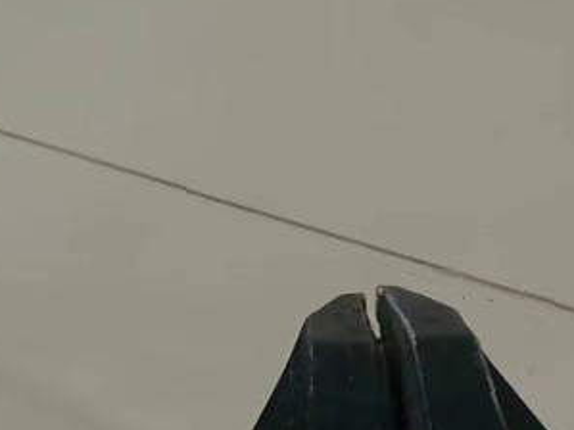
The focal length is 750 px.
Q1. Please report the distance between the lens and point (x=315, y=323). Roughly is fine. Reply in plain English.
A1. I'd estimate 8 cm.

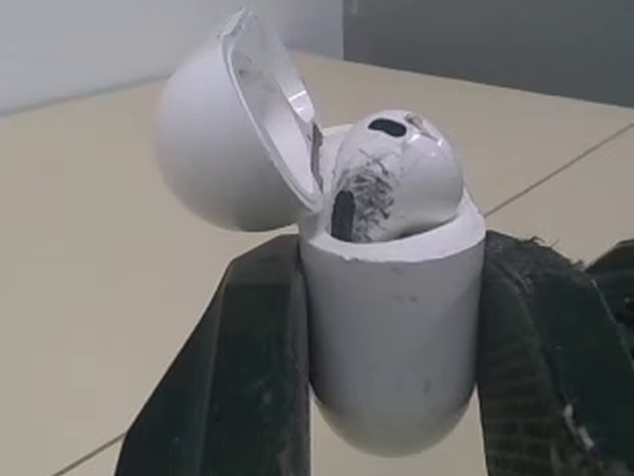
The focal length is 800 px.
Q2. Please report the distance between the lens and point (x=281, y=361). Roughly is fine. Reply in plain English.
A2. I'd estimate 7 cm.

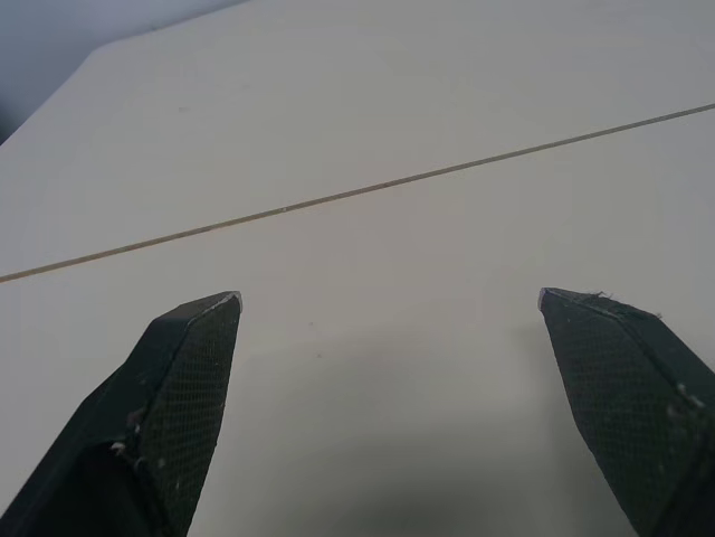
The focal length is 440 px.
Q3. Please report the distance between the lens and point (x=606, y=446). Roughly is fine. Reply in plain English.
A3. I'd estimate 8 cm.

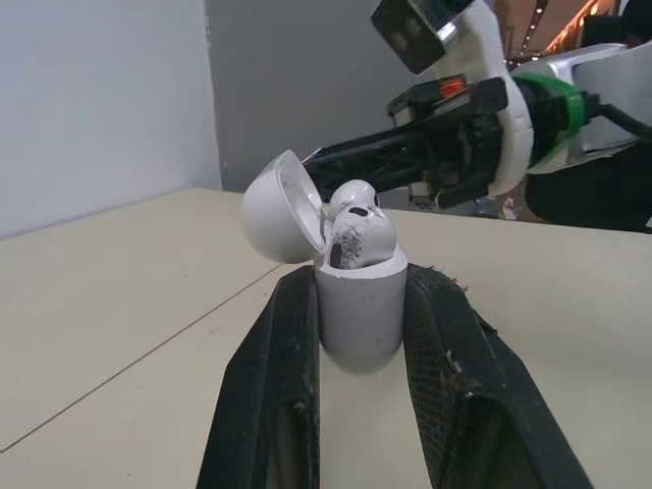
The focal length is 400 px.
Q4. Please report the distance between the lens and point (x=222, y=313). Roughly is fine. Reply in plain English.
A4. I'd estimate 35 cm.

